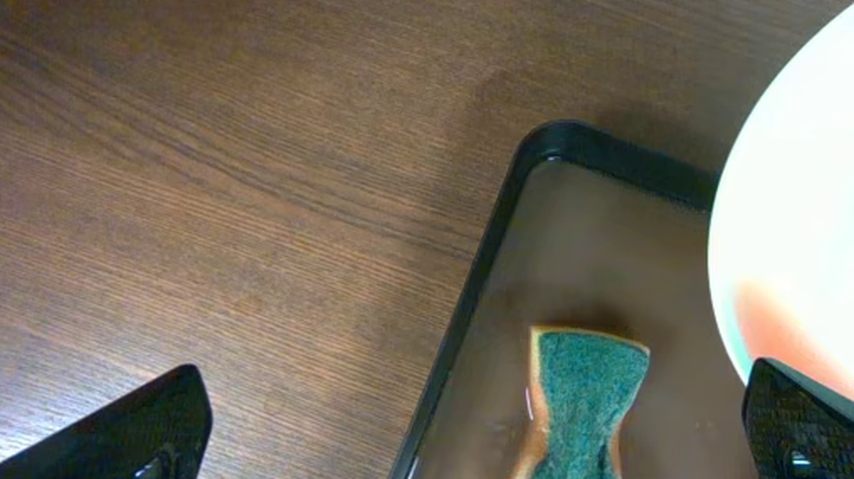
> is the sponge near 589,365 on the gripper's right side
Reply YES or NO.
YES
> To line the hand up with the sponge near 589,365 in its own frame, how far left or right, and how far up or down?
Move the gripper 5.0 centimeters to the right and 10.3 centimeters down.
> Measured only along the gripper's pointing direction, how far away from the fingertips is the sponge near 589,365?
Something like 11.7 centimeters.
